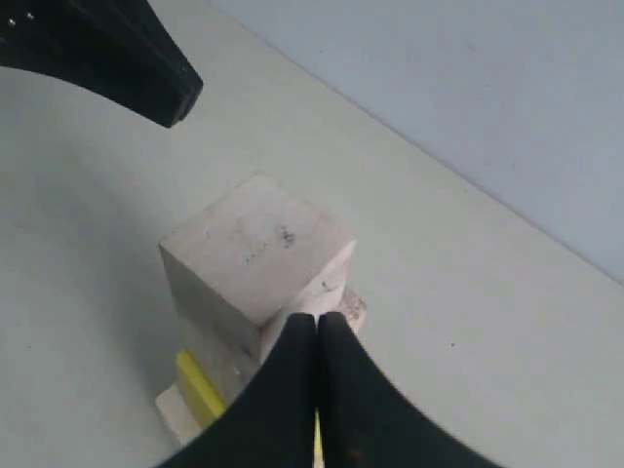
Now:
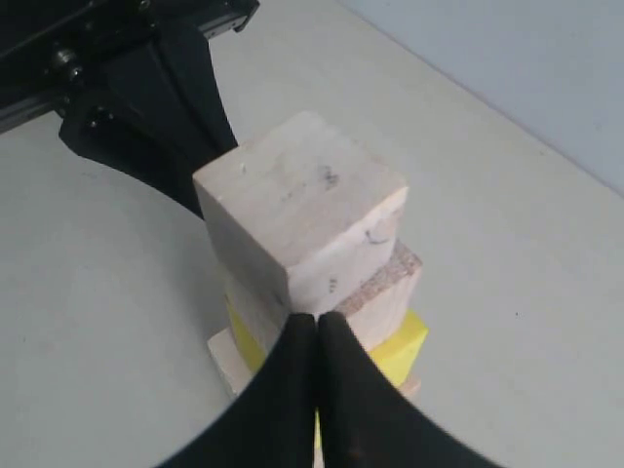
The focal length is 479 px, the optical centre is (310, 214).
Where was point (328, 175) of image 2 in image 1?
[285, 235]
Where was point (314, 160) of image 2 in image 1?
[271, 221]
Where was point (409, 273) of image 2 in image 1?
[355, 316]
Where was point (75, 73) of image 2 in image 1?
moved
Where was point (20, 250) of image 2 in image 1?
out of view
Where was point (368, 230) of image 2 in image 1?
[324, 281]
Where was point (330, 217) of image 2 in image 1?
[291, 273]
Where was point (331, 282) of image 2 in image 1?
hidden
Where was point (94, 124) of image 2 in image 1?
moved
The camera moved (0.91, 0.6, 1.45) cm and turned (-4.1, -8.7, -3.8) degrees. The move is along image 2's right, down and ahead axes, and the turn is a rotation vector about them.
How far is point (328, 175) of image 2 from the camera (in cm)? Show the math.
Same point in image 1: (285, 235)
Lens distortion: small
Corrected for the turn = (285, 235) rotated by (4.1, 8.7, 3.8) degrees = (358, 201)
Parallax in x = 358 - 328 = 30 px
Pixels from centre = 358 - 310 = 48 px
Depth = (focal length * move right - pixels from centre * move ahead) / parallax = (479 * 0.91 - 48 * 1.45) / 30 = (435.89 - 69.6) / 30 = 366.29 / 30 = 12.2 cm
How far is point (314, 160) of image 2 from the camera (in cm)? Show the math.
Same point in image 1: (271, 221)
Lens distortion: small
Corrected for the turn = (271, 221) rotated by (4.1, 8.7, 3.8) degrees = (345, 186)
Parallax in x = 345 - 314 = 31 px
Pixels from centre = 345 - 310 = 35 px
Depth = (focal length * move right - pixels from centre * move ahead) / parallax = (479 * 0.91 - 35 * 1.45) / 31 = (435.89 - 50.75) / 31 = 385.14 / 31 = 12.4 cm
